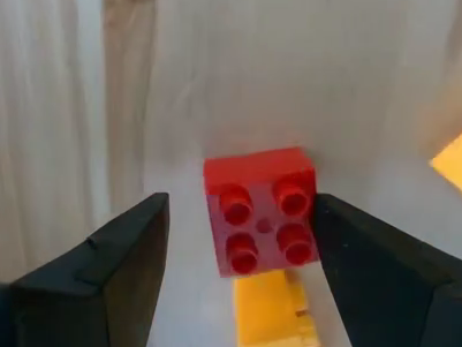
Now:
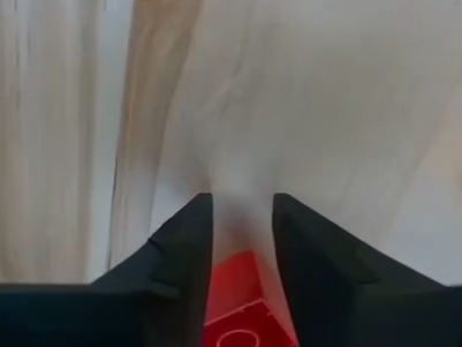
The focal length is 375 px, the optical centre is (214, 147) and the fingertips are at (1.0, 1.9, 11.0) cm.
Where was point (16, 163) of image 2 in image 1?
[31, 170]
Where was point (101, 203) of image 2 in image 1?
[101, 197]
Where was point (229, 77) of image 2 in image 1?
[189, 81]
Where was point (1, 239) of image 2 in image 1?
[26, 236]
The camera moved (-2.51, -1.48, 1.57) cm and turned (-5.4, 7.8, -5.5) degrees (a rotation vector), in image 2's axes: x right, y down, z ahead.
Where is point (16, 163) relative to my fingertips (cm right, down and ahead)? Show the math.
Match in image 1: (31, 170)
Lens distortion: small
Without the rotation = (31, 170) rotated by (5.4, -7.8, 5.5) degrees = (-37, 113)
Disparity in x = -37 - 16 = -53 px
Pixels from centre = -37 - 214 = -251 px
Depth = (focal length * move right - pixels from centre * move ahead) / disparity = (375 * (-2.51) - (-251) * 1.57) / (-53) = (-941.25 - (-394.07)) / (-53) = -547.18 / (-53) = 10.3 cm
Right of the camera = (x - centre x) * depth / focal length = (16 - 214) * 10.3 / 375 = -5.4 cm
Down from the camera = (y - centre y) * depth / focal length = (163 - 147) * 10.3 / 375 = 0.4 cm
Offset = (right, down, depth) - fingertips = (-5.4, 0.4, 10.3) - (1.0, 1.9, 11.0) = (-6.4, -1.5, -0.7) cm
Between the fingers? no
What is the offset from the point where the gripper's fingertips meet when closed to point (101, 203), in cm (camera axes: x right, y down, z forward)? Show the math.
Match in image 1: (101, 197)
Lens distortion: small
Without the rotation = (101, 197) rotated by (5.4, -7.8, 5.5) degrees = (41, 149)
Disparity in x = 41 - 101 = -60 px
Pixels from centre = 41 - 214 = -173 px
Depth = (focal length * move right - pixels from centre * move ahead) / disparity = (375 * (-2.51) - (-173) * 1.57) / (-60) = (-941.25 - (-271.61)) / (-60) = -669.64 / (-60) = 11.2 cm
Right of the camera = (x - centre x) * depth / focal length = (101 - 214) * 11.2 / 375 = -3.4 cm
Down from the camera = (y - centre y) * depth / focal length = (203 - 147) * 11.2 / 375 = 1.7 cm
Offset = (right, down, depth) - fingertips = (-3.4, 1.7, 11.2) - (1.0, 1.9, 11.0) = (-4.4, -0.2, 0.2) cm
Between the fingers? maybe
